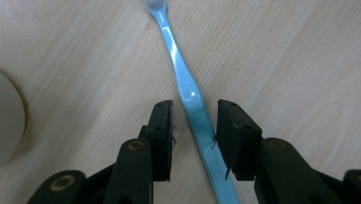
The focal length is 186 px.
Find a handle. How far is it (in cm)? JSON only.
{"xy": [187, 85], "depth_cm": 10.3}
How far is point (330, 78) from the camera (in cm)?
11.6
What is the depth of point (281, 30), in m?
0.11
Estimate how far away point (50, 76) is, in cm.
11.0
